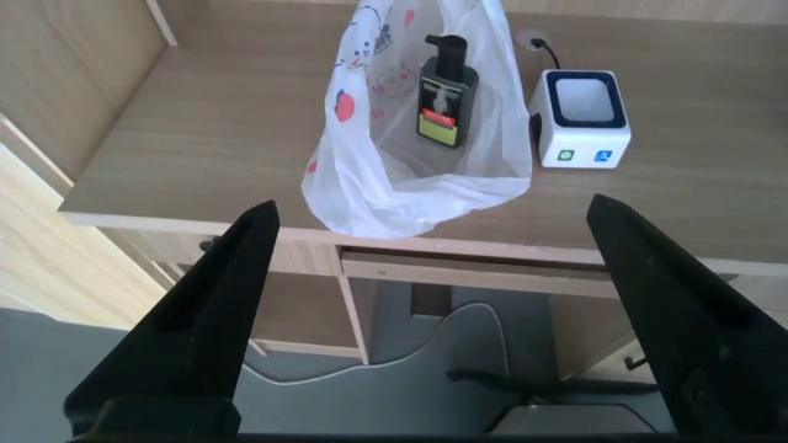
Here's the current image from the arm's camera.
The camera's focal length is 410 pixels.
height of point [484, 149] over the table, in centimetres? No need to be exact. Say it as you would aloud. Two centimetres.
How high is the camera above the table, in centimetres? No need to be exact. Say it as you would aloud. Thirty-nine centimetres.
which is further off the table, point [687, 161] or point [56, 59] Point [56, 59].
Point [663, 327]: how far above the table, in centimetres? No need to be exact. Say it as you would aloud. Thirty centimetres.
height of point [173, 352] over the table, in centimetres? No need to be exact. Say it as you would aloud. Thirty-one centimetres.
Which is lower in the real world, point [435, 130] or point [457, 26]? Point [435, 130].
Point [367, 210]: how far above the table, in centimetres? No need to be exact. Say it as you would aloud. Seven centimetres.
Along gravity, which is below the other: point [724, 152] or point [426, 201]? Point [724, 152].
